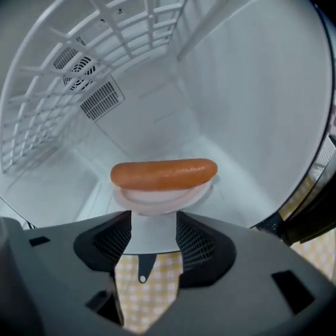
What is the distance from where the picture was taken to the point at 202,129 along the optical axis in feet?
0.642

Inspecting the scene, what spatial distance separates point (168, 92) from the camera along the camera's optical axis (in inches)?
6.31

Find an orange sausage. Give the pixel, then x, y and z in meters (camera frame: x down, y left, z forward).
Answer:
(164, 172), at (0.007, 0.005, 0.133)

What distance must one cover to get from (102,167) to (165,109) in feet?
0.706

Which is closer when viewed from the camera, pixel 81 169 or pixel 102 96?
pixel 102 96

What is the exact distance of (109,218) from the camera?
66 mm

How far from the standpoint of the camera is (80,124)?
6.18 inches

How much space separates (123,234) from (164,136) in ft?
0.629

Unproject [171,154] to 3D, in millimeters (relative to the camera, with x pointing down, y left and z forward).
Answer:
(-31, -8, 225)

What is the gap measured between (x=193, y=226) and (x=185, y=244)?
1.07 inches

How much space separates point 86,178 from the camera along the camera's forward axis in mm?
211

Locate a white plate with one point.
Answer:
(155,199)

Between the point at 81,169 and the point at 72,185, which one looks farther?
the point at 81,169

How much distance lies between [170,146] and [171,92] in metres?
0.113

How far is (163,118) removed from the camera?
18.9 centimetres

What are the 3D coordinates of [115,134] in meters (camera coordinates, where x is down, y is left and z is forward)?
(-0.074, 0.114, 0.190)

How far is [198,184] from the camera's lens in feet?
0.441

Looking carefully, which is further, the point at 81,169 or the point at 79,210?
the point at 81,169

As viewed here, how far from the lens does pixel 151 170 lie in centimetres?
13.6
